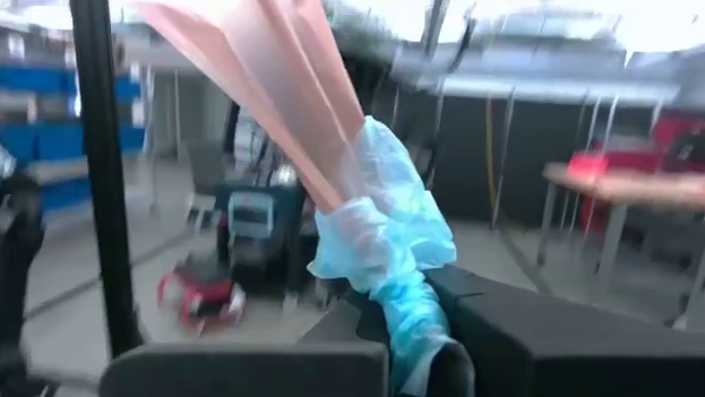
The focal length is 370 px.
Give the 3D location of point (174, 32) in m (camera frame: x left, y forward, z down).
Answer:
(0.043, 0.089, -0.040)

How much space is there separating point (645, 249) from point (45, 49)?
5372 millimetres

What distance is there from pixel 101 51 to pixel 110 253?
290mm

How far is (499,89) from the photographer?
432.1cm

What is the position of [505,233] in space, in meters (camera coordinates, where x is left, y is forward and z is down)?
(-1.892, 4.491, 0.435)

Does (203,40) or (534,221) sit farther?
(534,221)

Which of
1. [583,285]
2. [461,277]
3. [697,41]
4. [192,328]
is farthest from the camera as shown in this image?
[697,41]

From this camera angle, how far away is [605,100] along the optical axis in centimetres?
414.7

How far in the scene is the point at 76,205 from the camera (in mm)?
3572

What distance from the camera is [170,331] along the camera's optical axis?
218.5 cm

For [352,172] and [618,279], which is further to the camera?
[618,279]

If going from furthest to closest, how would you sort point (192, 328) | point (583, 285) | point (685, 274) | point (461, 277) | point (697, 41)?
point (697, 41) → point (583, 285) → point (685, 274) → point (192, 328) → point (461, 277)

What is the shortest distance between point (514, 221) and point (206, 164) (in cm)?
362.5

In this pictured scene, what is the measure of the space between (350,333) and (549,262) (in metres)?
4.11

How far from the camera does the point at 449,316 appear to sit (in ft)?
0.22

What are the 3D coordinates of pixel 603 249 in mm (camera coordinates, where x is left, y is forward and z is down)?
(-1766, 2525, 358)

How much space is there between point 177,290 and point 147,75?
2.61m

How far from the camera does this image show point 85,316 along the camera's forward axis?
2344 mm

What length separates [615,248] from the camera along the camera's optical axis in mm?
2489

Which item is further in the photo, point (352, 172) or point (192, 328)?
point (192, 328)

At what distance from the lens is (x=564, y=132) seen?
423.4cm

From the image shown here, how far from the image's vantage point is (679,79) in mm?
4087

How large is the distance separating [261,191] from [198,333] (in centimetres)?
93.0
